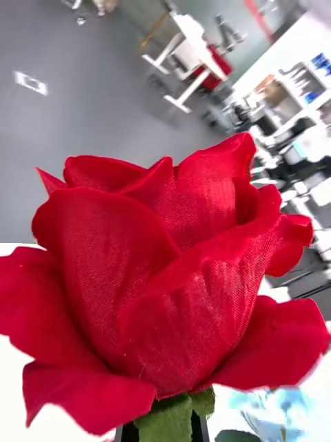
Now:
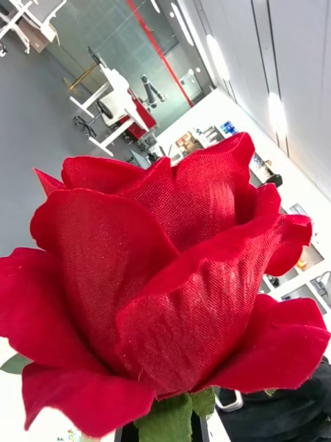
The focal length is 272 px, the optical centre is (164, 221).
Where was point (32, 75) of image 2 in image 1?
[107, 38]
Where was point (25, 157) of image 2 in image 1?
[110, 123]
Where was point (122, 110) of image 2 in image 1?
[196, 61]
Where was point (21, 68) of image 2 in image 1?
[96, 33]
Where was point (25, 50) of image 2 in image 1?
[98, 13]
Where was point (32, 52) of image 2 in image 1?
[106, 13]
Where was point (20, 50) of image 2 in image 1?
[94, 14]
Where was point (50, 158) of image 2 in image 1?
[132, 121]
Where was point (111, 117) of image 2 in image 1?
[186, 69]
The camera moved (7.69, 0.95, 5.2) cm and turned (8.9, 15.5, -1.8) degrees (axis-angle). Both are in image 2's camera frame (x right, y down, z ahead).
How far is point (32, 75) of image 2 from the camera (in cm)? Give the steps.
In image 1: (107, 38)
Lens distortion: small
Without the rotation = (107, 38) rotated by (-8.9, -15.5, 1.8) degrees = (38, 78)
Shift in x = 38 - 32 = 6 px, too small to triangulate
Depth ~ 361.5 cm
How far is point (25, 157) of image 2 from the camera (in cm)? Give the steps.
In image 1: (110, 123)
Lens distortion: small
Without the rotation = (110, 123) rotated by (-8.9, -15.5, 1.8) degrees = (34, 159)
Shift in x = 34 - 25 = 9 px, too small to triangulate
Depth ~ 243.5 cm
